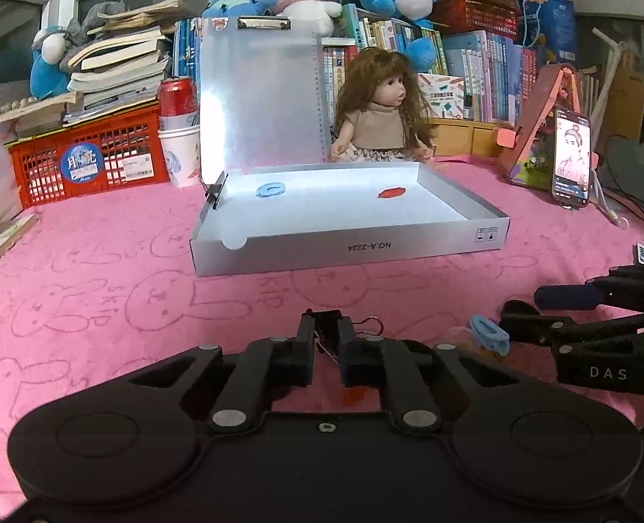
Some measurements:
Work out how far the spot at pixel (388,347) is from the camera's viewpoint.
9.9cm
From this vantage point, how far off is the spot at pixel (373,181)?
46.7cm
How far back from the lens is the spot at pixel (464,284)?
25.0cm
